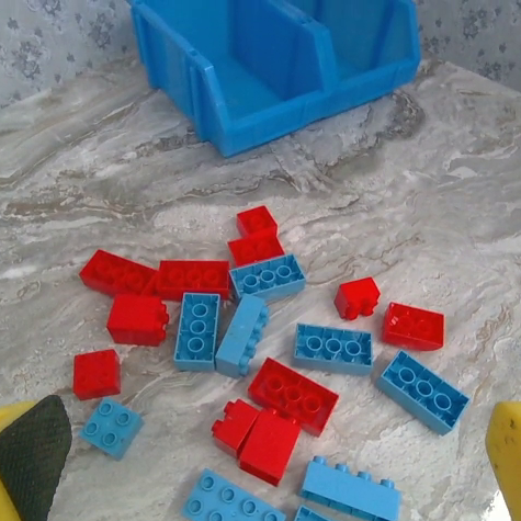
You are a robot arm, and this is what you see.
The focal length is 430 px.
The long light blue plastic brick located at (331,350) — how wide is it in reality?
1.4 inches
How much is the width of the light blue two-by-four lego located at (194,348)?
1.3 inches
How long would the light blue two-by-four lego located at (194,348) be if I held it up to a ruler?
2.6 inches
